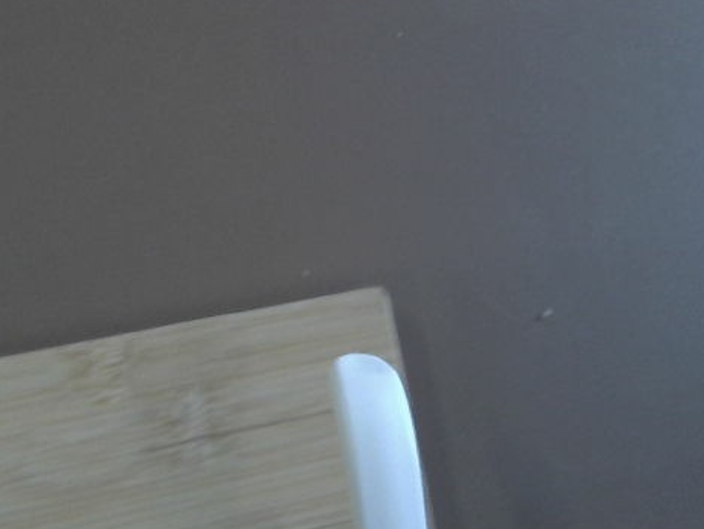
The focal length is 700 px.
Which of point (400, 470) or point (456, 341) is the shorter distance from the camera?
Looks like point (400, 470).
is point (527, 34) further away than 10 cm from cam
True or false?
true
Looking at this photo, what's the depth of point (24, 444) (cm)?
I'd say 19.2 cm.
If I'm looking through this camera, how far away is point (367, 187) (cm)?
Estimated at 24.1 cm.
Is the camera more than 37 cm away from point (367, 340)? True or false?
false
